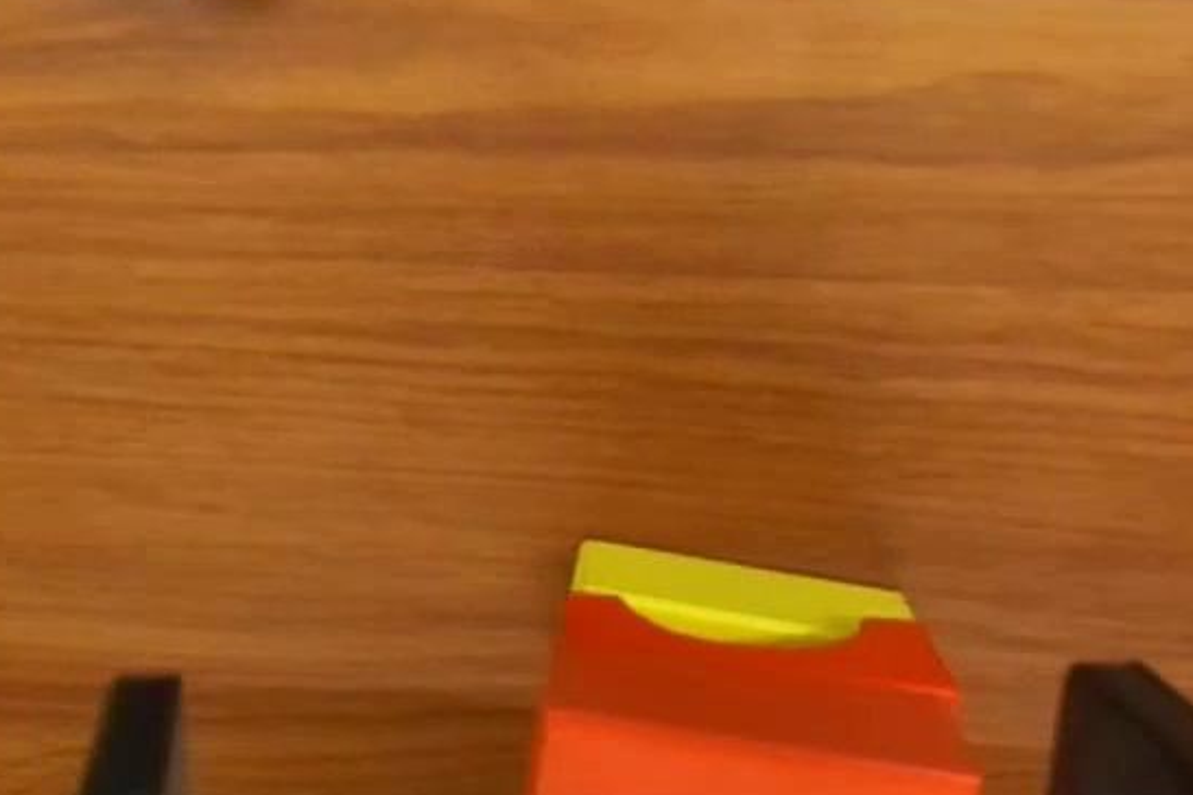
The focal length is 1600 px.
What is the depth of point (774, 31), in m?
0.283
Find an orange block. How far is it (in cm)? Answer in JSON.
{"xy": [750, 769], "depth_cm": 23.2}
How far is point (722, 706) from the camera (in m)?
0.242
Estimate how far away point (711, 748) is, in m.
0.232
